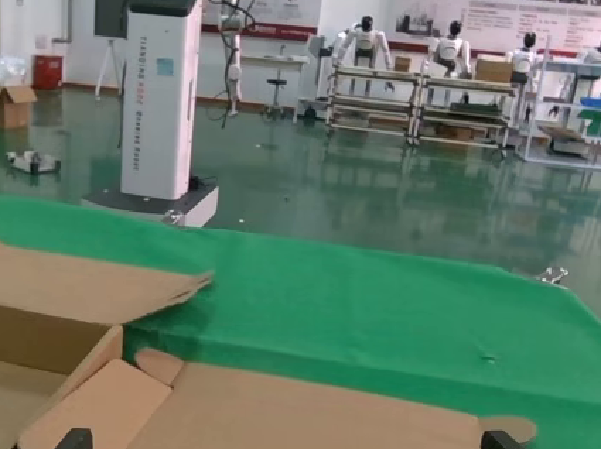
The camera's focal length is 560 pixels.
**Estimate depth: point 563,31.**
Point 563,31 sits about 250.6 inches away.

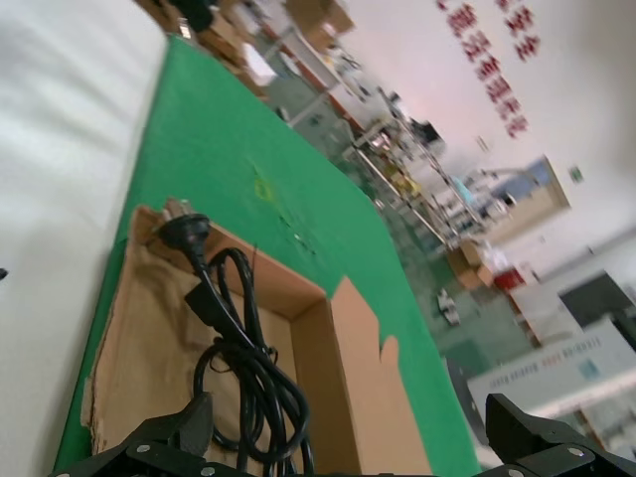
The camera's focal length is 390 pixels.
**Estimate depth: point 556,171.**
Point 556,171 sits about 229.2 inches away.

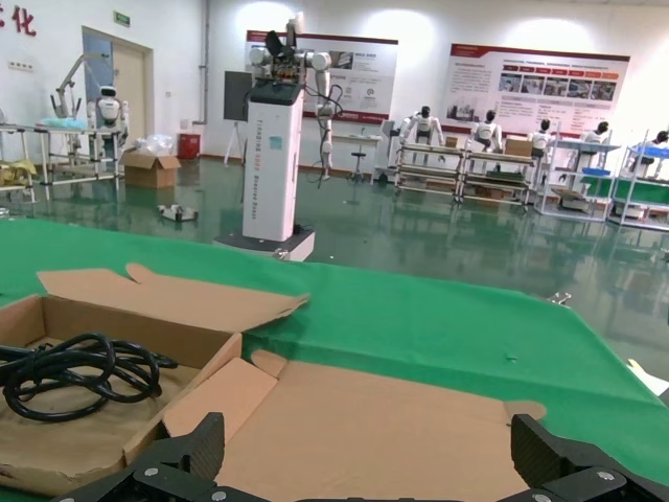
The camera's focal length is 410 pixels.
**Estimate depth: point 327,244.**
Point 327,244 sits about 144.2 inches away.

